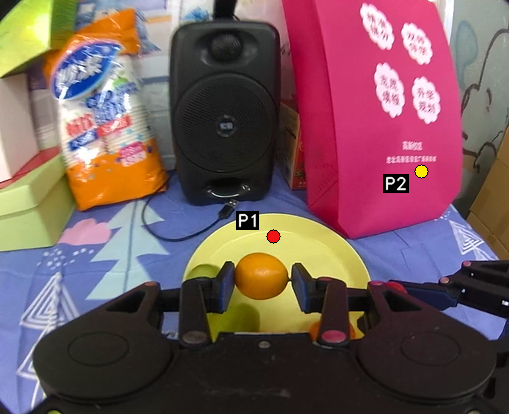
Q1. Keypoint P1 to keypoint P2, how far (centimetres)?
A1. 23.9cm

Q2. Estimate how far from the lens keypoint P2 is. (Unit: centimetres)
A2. 29.0cm

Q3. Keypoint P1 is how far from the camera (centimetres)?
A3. 27.6cm

